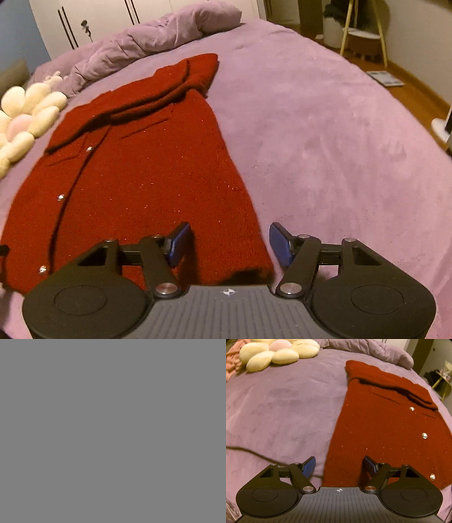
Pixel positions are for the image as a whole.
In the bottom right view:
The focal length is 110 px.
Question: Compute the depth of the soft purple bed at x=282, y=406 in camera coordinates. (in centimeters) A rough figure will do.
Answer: 22 cm

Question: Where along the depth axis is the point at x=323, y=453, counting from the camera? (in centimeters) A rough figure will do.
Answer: 18 cm

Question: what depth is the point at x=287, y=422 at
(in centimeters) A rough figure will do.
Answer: 20 cm

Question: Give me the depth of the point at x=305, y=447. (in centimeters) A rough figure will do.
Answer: 18 cm

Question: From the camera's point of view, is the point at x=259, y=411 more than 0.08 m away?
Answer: yes

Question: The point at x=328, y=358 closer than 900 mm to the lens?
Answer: yes

